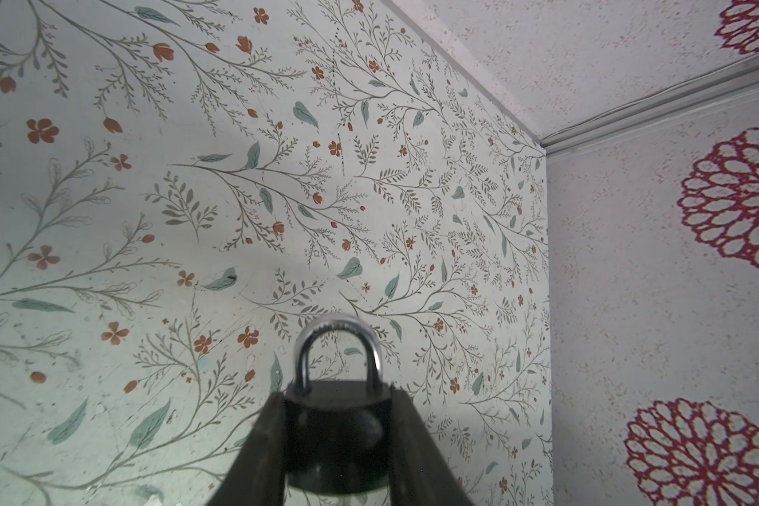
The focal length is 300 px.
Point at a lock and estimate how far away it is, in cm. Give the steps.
Location: (337, 412)
Edges: (284, 403), (391, 403)
Size in the image = 391 - 284 = 107 px
Actual size: about 3.2 cm
Distance from the camera = focal length * actual size / size in the image = 300 * 3.2 / 107 = 9.0 cm
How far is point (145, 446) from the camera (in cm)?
20.7
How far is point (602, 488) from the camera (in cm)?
47.2
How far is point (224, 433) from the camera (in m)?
0.235
